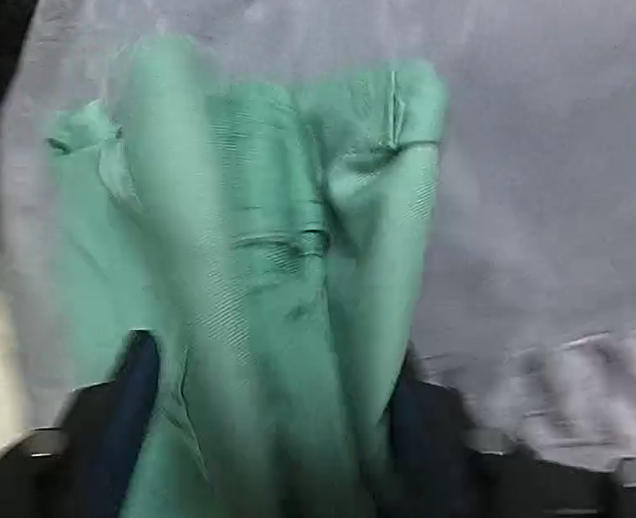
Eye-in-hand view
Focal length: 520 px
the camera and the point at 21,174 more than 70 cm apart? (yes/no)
no

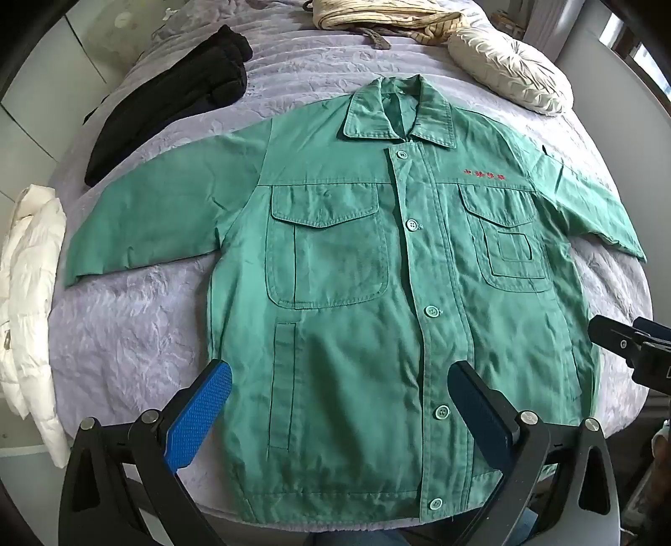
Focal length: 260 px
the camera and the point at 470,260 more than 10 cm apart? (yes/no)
yes

